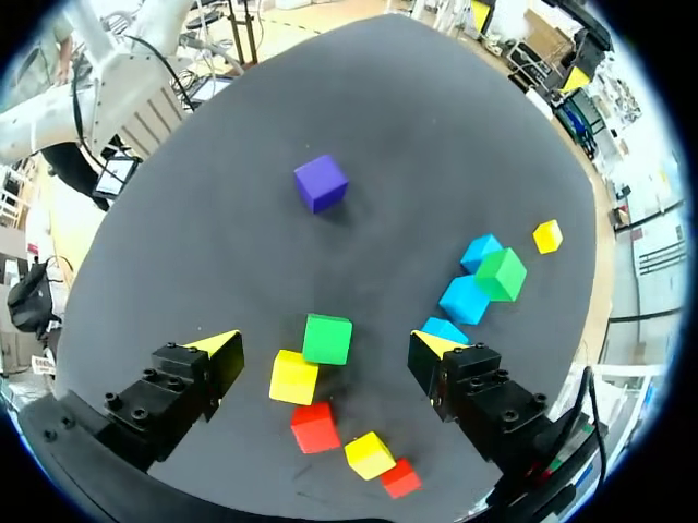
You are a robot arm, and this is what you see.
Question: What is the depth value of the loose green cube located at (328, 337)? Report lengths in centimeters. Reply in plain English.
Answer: I'd estimate 14 cm.

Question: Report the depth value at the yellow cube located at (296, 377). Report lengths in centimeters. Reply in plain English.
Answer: Around 13 cm.

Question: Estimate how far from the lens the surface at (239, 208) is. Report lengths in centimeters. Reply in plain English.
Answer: Close to 18 cm.

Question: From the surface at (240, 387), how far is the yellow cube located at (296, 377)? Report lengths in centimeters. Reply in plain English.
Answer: About 6 cm.

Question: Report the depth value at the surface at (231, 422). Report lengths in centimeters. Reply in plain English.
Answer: Close to 15 cm.

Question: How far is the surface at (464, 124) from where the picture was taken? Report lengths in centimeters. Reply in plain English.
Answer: About 23 cm.

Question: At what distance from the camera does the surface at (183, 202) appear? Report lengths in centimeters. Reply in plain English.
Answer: Close to 18 cm.

